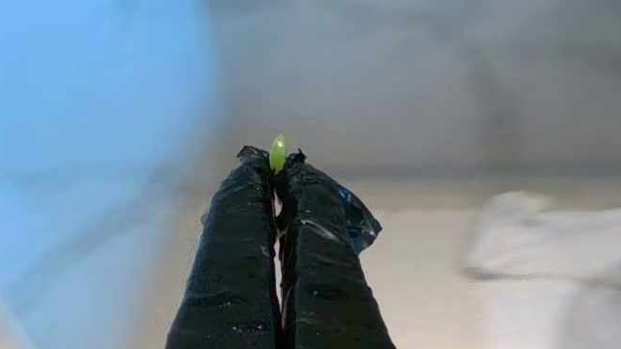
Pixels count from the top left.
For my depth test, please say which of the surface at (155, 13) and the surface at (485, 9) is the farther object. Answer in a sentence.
The farther one is the surface at (485, 9).
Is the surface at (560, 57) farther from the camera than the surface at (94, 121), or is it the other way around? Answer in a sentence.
It's the surface at (560, 57).
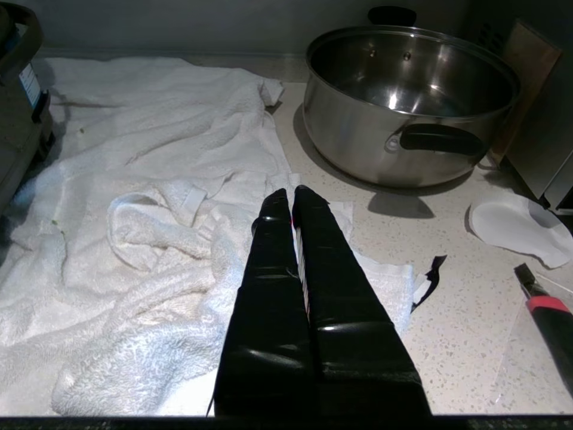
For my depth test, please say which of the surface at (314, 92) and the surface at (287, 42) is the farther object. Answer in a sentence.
The farther one is the surface at (287, 42).
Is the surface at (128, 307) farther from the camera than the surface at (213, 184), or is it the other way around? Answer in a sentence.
It's the surface at (213, 184).
